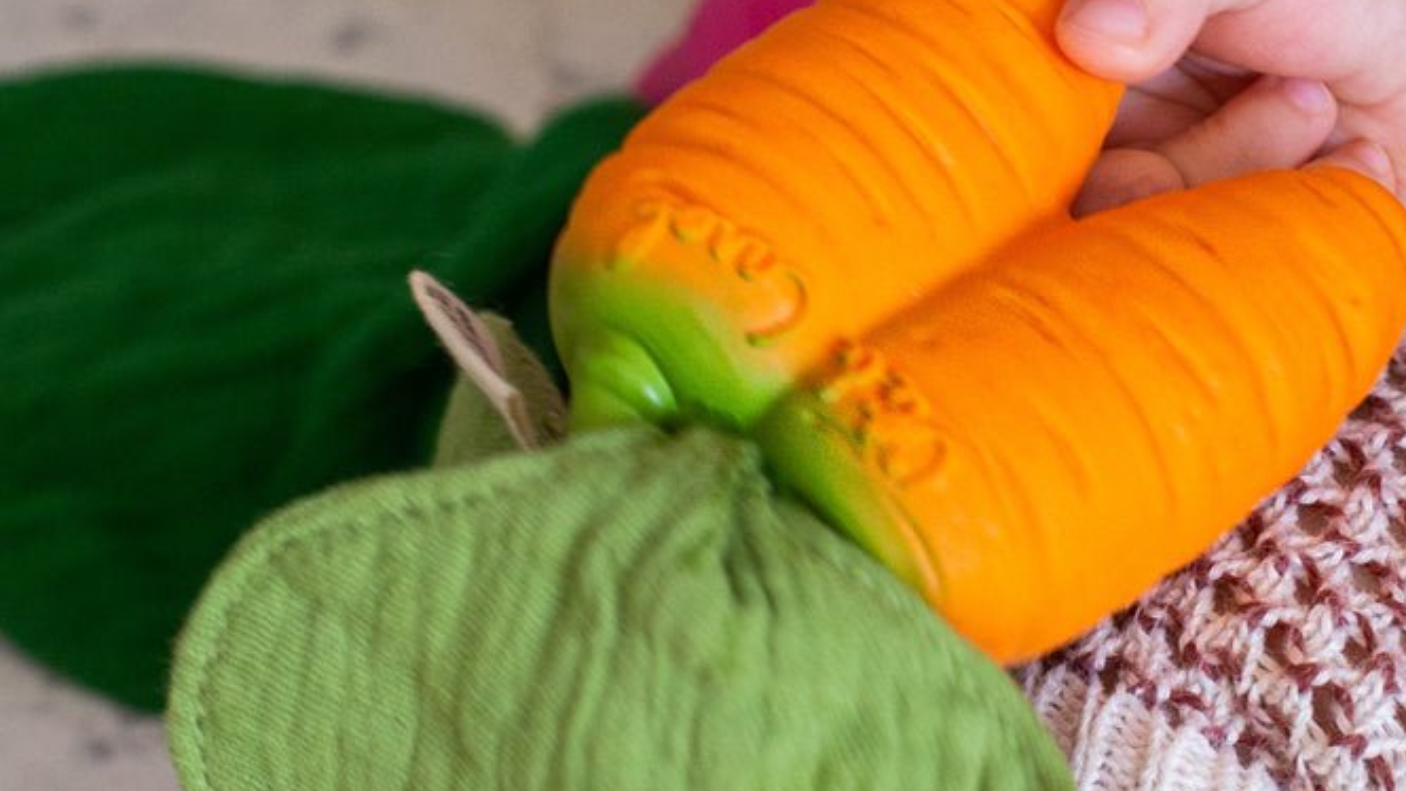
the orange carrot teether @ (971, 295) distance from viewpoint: 52.5 centimetres
